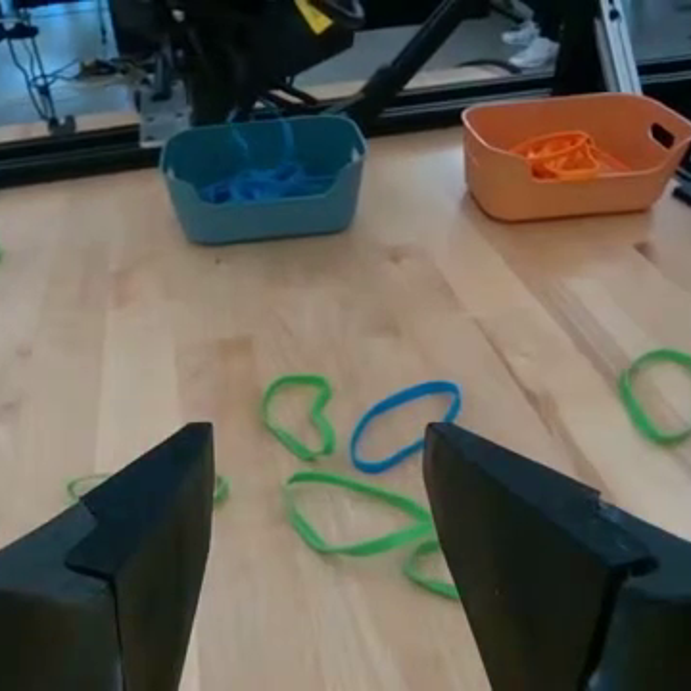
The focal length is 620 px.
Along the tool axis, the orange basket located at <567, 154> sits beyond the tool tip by 393 millimetres.
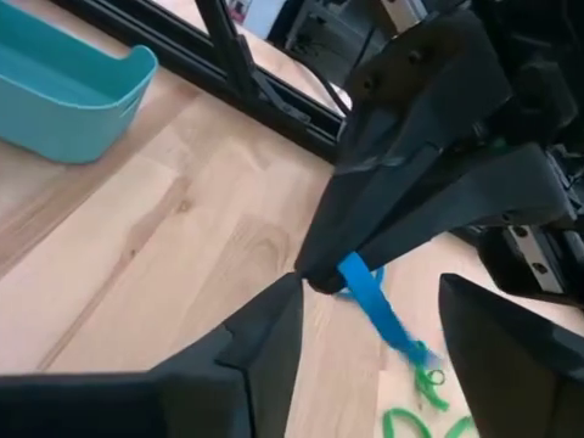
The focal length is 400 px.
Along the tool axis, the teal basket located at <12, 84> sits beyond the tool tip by 130 millimetres.
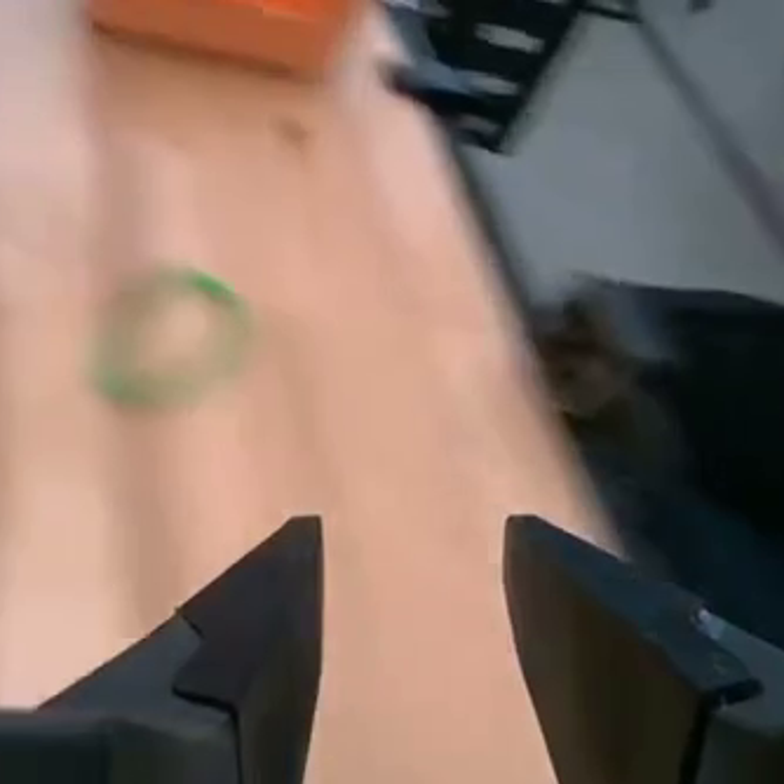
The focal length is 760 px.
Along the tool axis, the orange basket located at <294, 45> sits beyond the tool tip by 347 millimetres.
